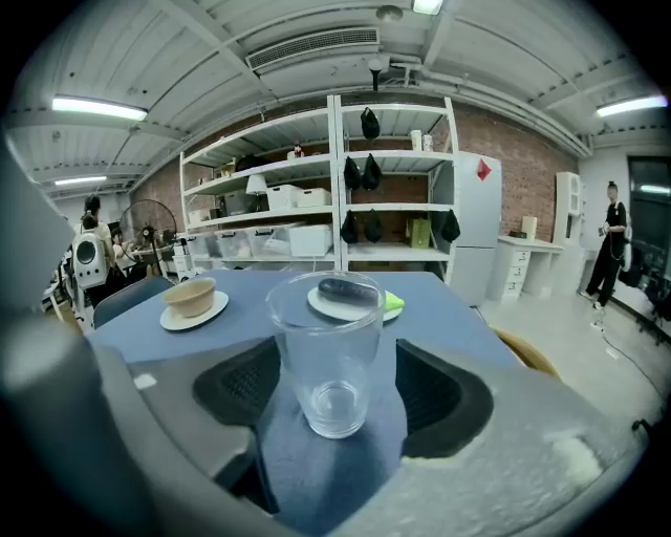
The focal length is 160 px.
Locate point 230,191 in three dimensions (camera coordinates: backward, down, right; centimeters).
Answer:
(-187.7, -101.4, -147.3)

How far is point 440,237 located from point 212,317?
171.9 cm

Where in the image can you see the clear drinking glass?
[326, 358]

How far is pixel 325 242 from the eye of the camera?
130.1 centimetres

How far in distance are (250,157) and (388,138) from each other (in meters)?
1.489

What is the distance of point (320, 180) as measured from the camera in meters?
1.774

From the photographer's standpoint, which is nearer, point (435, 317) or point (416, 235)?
point (435, 317)

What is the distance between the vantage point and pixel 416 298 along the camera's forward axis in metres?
0.293

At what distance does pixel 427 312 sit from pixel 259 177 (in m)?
1.631

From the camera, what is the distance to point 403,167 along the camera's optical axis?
1376 mm

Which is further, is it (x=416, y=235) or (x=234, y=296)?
(x=416, y=235)

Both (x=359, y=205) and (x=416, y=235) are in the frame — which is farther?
(x=416, y=235)

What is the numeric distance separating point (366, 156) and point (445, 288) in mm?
1169

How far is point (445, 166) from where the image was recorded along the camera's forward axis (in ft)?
3.790

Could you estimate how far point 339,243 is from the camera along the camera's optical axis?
1319 millimetres

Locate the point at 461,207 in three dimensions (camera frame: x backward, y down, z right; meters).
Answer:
(-1.102, -0.483, 1.083)

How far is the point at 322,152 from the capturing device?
1653 millimetres

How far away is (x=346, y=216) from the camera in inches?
48.43
